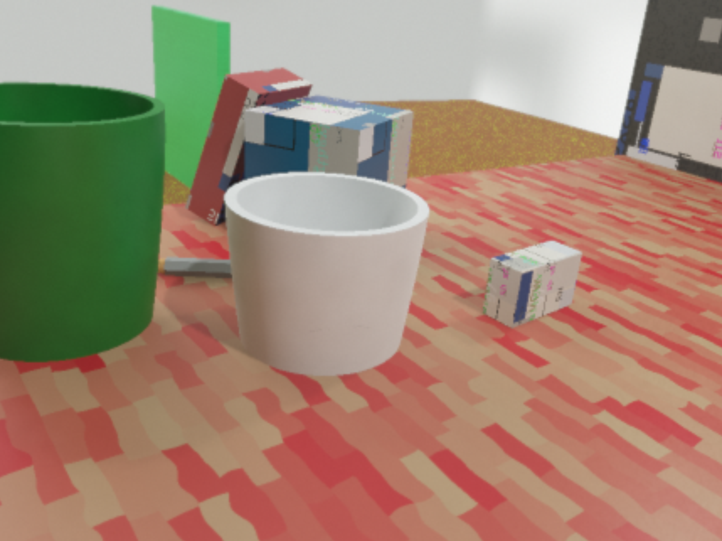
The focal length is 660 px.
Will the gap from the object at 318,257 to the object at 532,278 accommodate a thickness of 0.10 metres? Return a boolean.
false
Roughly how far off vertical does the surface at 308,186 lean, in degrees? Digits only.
4
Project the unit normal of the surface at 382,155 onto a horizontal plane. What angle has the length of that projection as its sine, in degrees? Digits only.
90
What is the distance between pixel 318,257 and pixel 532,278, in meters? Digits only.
0.13
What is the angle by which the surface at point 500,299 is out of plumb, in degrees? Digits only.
0
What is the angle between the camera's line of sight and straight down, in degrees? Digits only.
67
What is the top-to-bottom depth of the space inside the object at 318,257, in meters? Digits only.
0.07
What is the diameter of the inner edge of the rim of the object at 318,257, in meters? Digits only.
0.08
